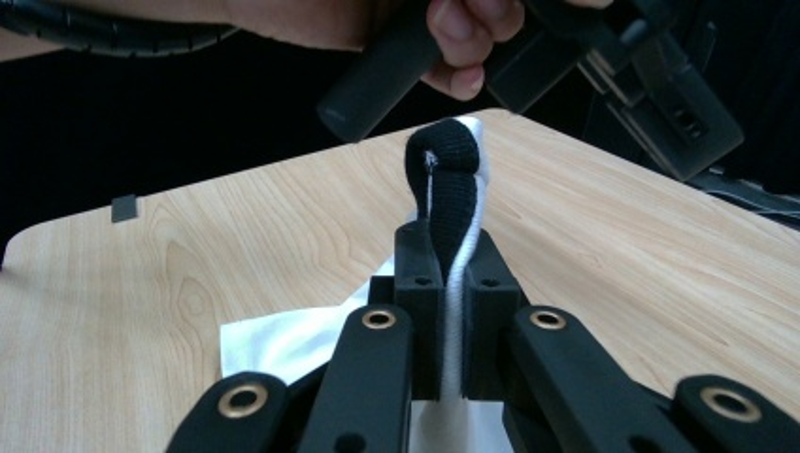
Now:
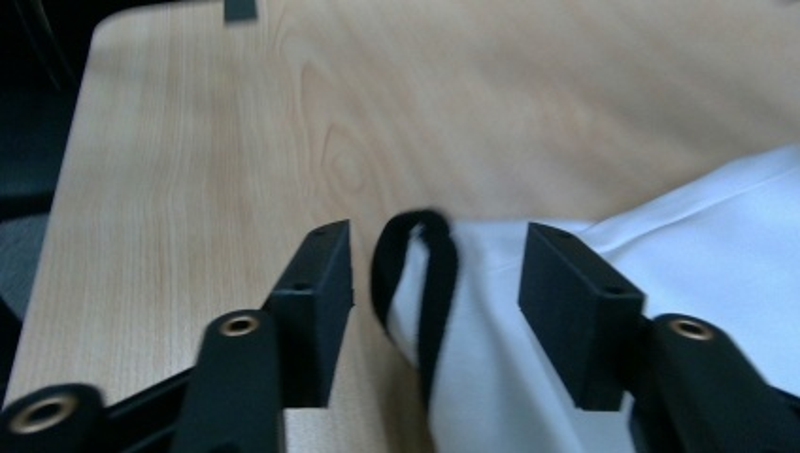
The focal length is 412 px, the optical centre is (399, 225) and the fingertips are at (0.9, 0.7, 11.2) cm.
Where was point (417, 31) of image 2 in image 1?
[248, 207]
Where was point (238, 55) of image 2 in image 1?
[122, 242]
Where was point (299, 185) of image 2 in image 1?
[161, 317]
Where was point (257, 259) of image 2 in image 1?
[131, 365]
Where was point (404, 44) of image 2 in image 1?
[238, 217]
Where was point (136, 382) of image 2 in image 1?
out of view
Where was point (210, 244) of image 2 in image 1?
[98, 363]
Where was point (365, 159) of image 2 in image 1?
[206, 294]
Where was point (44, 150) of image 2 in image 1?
out of view
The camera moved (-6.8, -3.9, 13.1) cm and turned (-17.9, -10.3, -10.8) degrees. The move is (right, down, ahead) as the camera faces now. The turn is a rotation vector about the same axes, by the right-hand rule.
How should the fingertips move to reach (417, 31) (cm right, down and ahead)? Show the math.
In image 1: (248, 207)
Lens distortion: small
Without the rotation = (248, 207) rotated by (17.9, 10.3, 10.8) degrees = (338, 54)
Shift in x = 338 - 417 = -79 px
Pixels from centre = 338 - 399 = -61 px
Depth = (focal length * move right - pixels from centre * move ahead) / shift = (412 * (-6.8) - (-61) * 13.1) / (-79) = (-2801.6 - (-799.1)) / (-79) = -2002.5 / (-79) = 25.3 cm
Right of the camera = (x - centre x) * depth / focal length = (417 - 399) * 25.3 / 412 = 1.1 cm
Down from the camera = (y - centre y) * depth / focal length = (31 - 225) * 25.3 / 412 = -11.9 cm
From the fingertips = (right, down, depth) - fingertips = (1.1, -11.9, 25.3) - (0.9, 0.7, 11.2) = (0.2, -12.6, 14.1) cm
Between the fingers? no
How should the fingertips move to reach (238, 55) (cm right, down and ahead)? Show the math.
In image 1: (122, 242)
Lens distortion: small, but the parallax is too slight for a reliable depth
Estimated depth ≈ 23.9 cm
Right of the camera ≈ -9.4 cm
Down from the camera ≈ -10.0 cm
From the fingertips = (right, down, depth) - fingertips = (-9.4, -10.0, 23.9) - (0.9, 0.7, 11.2) = (-10.3, -10.7, 12.7) cm
Between the fingers? no
